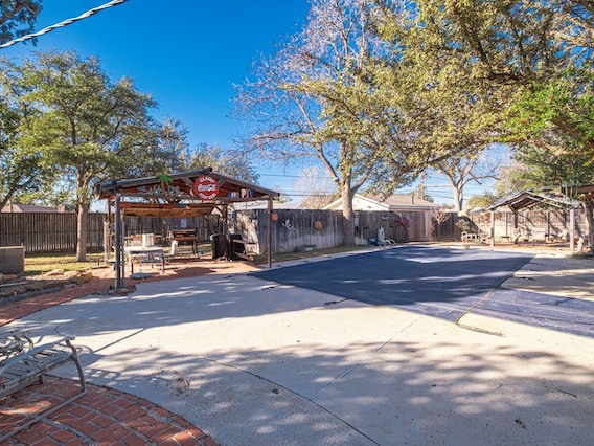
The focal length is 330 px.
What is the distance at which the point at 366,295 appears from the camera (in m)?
6.38

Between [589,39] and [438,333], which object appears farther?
[589,39]

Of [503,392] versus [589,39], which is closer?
[503,392]

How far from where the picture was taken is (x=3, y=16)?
795 cm

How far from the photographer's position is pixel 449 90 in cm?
697

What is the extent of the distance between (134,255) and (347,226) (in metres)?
10.8

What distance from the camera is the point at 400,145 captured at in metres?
8.21

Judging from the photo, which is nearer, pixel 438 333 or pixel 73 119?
pixel 438 333

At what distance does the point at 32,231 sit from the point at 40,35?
528 inches

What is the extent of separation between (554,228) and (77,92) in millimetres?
24351

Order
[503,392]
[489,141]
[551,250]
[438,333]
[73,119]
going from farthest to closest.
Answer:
[551,250], [73,119], [489,141], [438,333], [503,392]

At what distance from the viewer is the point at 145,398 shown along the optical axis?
108 inches

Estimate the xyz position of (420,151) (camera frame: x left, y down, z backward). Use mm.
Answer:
(-2846, -1645, -7555)

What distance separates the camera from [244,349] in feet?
12.6

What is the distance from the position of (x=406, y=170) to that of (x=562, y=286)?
13.6 feet

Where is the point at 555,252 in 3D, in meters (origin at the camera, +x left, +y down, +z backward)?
(-10.65, 1.23, -13.59)

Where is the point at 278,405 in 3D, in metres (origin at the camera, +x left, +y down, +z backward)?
(0.15, 1.47, -2.65)

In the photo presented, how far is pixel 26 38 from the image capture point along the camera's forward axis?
160 inches

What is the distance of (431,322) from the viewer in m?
4.65

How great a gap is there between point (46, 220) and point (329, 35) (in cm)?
1591

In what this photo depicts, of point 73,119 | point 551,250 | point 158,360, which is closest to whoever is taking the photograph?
point 158,360

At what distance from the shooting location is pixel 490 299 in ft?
19.6

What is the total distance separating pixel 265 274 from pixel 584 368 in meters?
6.86
